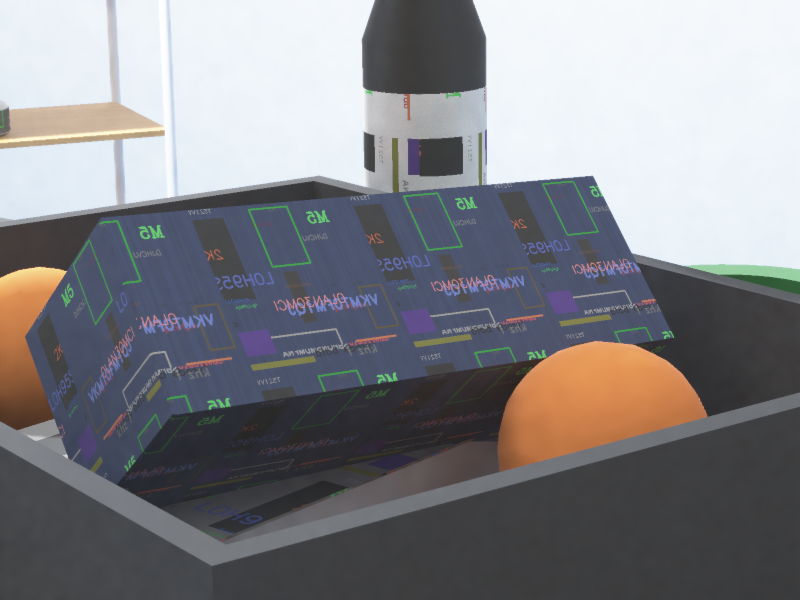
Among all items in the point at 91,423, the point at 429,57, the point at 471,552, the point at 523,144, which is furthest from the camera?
the point at 523,144

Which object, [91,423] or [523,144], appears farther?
[523,144]

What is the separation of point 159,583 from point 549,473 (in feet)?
0.355

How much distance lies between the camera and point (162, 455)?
60.6cm

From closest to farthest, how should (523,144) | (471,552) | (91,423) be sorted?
(471,552), (91,423), (523,144)

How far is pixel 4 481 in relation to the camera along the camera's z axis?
55.8 centimetres

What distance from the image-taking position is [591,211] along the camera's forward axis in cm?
71.4

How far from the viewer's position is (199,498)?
65.3cm

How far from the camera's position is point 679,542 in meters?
0.560

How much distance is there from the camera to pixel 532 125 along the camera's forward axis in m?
4.027

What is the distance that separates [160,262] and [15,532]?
99 millimetres

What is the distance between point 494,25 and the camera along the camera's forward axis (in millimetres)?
4008

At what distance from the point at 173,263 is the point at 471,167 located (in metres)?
0.356

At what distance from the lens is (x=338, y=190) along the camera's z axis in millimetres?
922

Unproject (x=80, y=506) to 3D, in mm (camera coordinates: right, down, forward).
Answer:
(-84, 54, 520)

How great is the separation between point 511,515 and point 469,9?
18.13 inches

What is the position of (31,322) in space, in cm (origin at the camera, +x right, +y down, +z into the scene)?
(-14.2, 0.9, 76.2)

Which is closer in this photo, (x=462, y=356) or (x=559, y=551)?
(x=559, y=551)

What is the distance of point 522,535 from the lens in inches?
20.61

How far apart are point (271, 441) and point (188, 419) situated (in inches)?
1.98

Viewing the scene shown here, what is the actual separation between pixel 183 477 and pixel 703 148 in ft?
11.013

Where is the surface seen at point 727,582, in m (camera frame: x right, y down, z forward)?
(0.095, 0.082, 0.576)
